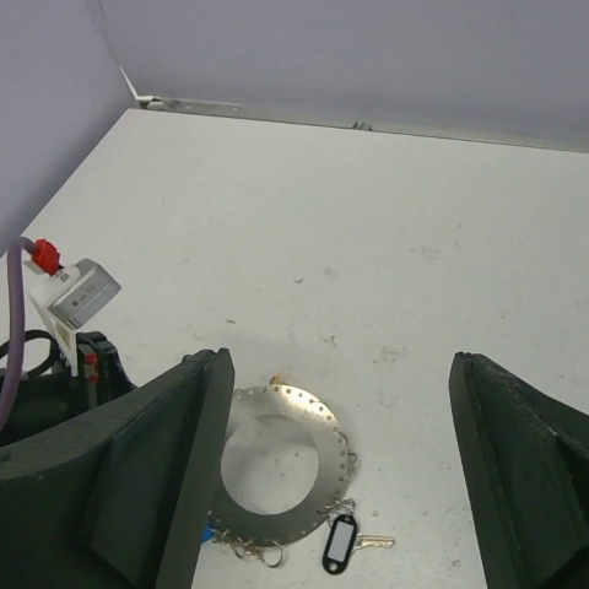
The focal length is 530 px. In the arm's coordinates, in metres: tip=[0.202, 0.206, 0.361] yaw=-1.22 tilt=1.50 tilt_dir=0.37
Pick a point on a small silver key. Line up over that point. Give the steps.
Small silver key: pixel (366, 540)
Spot straight below the gripper: (420, 568)
Error right in the picture ≈ -0.045 m
Error up in the picture ≈ 0.024 m
Picture right, in the arm's axes = (cos(yaw), sin(yaw)) = (cos(-1.22), sin(-1.22)) = (0.344, -0.939)
Picture up, in the arm's axes = (-sin(yaw), cos(yaw)) = (0.939, 0.344)
Move = error right * picture right + error up * picture up = -0.045 * (0.344, -0.939) + 0.024 * (0.939, 0.344) = (0.007, 0.051) m
Target = tip + move = (0.202, 0.206) + (0.007, 0.051) = (0.209, 0.257) m
Length of the move = sqrt(0.007^2 + 0.051^2) = 0.051 m
Lined up before the move (within 0.02 m)? 0.051 >= 0.02, so no
